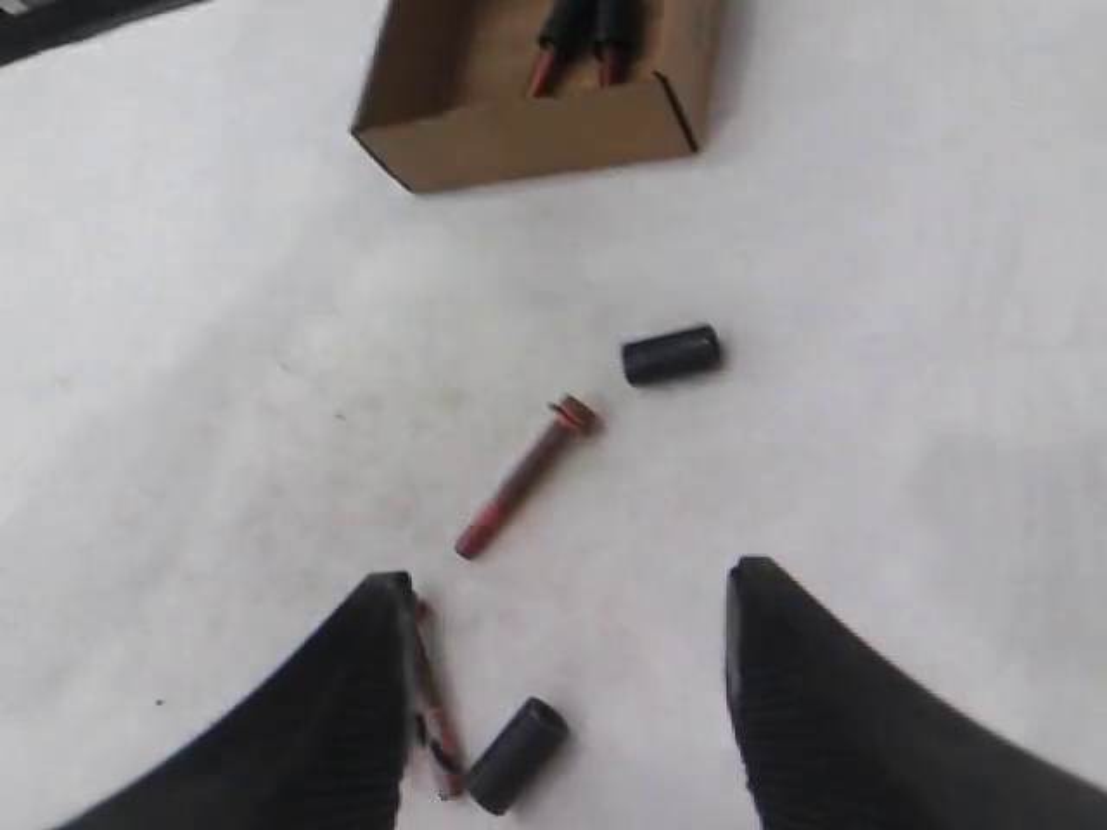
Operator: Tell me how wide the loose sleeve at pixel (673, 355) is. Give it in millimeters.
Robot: 19 millimeters
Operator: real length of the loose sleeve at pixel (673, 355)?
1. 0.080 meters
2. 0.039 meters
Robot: 2
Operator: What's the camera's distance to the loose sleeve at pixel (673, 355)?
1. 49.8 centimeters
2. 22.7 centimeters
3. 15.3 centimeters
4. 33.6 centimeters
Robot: 4
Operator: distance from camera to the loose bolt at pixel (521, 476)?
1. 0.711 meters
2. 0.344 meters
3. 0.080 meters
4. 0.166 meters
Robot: 2
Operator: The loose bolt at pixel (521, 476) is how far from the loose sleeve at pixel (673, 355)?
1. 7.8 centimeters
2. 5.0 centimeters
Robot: 1
